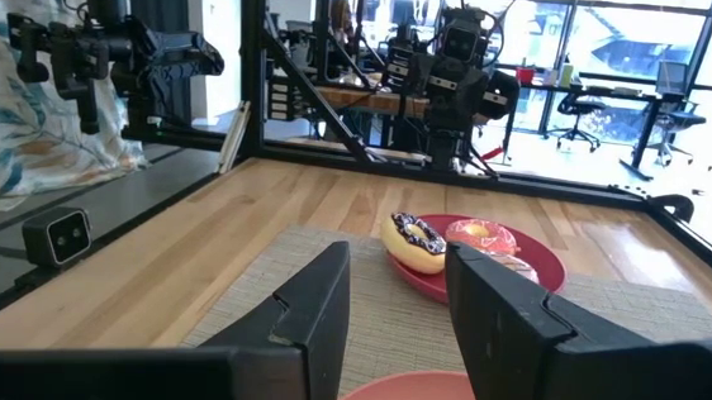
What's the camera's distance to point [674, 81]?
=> 3420 mm.
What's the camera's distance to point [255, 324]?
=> 65 mm.
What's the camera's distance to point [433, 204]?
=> 654 mm.
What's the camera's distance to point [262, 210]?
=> 580 mm.
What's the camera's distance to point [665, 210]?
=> 664 mm.
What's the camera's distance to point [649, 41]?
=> 3402 mm.
